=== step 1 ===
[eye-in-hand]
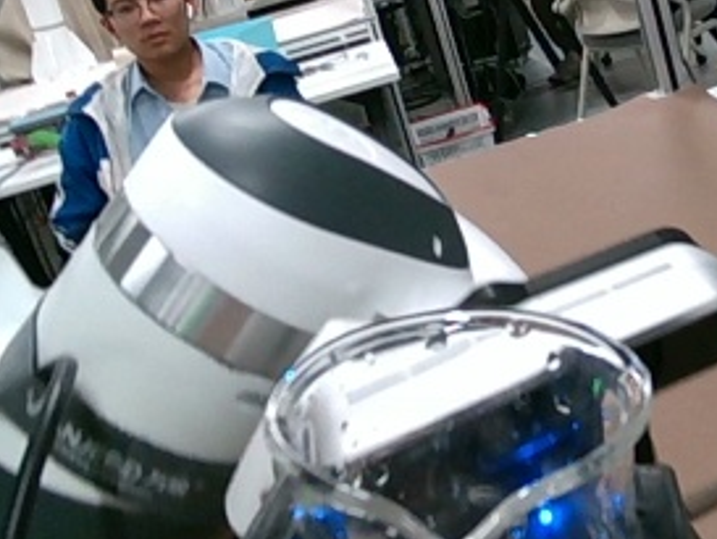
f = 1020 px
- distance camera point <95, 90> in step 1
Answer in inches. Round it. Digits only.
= 86
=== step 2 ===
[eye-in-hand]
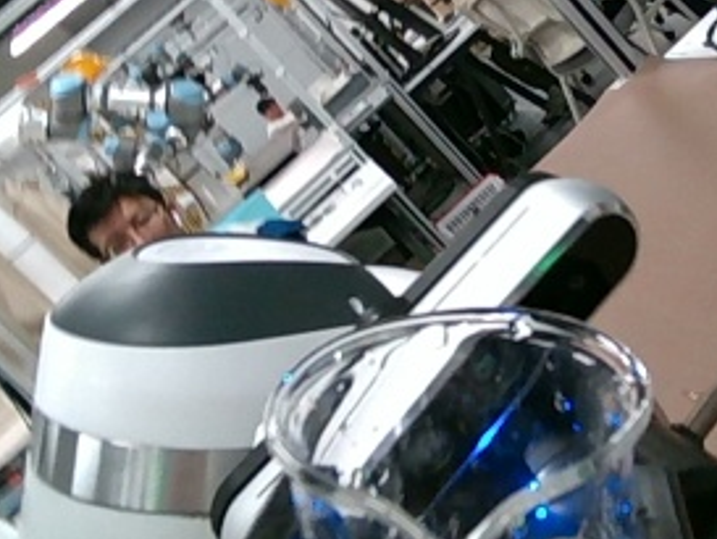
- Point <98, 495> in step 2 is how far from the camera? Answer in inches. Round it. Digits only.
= 11
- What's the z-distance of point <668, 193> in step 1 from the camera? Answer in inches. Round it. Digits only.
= 40
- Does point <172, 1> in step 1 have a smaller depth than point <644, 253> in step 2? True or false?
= false
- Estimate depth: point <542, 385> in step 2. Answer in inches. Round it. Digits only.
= 6
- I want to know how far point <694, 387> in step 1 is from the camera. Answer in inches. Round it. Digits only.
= 27
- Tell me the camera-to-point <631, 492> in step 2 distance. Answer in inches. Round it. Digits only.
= 5
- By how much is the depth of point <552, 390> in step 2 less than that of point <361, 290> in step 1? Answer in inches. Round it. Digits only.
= 5
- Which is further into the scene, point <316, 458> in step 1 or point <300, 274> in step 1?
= point <300, 274> in step 1
